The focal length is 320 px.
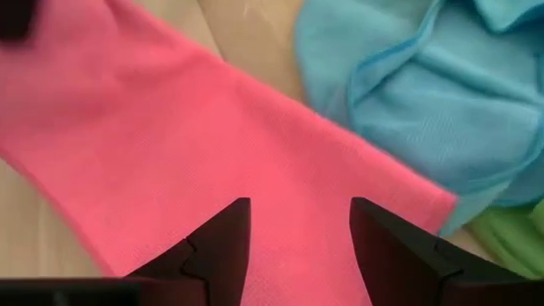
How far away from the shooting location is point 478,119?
15.5cm

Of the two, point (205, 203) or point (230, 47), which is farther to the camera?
point (230, 47)

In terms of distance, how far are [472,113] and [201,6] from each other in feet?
0.753

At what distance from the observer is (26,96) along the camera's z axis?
0.578 feet

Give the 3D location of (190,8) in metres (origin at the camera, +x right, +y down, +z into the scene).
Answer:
(-0.071, -0.126, 0.280)

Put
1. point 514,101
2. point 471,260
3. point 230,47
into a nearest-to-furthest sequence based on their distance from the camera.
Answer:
point 471,260 → point 514,101 → point 230,47

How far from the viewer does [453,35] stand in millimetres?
220

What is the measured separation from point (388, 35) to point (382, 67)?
0.096 ft

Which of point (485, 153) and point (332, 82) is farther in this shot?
point (332, 82)

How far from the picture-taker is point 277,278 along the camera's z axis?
149mm

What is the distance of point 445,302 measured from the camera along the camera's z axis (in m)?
0.058

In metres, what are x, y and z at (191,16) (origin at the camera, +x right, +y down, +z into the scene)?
(-0.069, -0.117, 0.274)

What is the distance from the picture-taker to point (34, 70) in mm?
172

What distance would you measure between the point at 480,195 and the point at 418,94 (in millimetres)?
69

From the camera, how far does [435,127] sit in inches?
6.48

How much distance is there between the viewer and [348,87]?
0.597 ft

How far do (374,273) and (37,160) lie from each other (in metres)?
0.192

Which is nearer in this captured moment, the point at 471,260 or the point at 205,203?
the point at 471,260

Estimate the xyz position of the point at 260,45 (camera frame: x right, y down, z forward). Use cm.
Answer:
(-0.9, -8.2, 24.6)

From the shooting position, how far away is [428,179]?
0.153 m

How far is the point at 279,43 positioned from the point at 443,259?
211 mm

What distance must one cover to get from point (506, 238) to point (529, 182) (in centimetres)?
2.7

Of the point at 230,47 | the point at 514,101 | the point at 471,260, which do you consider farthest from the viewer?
the point at 230,47
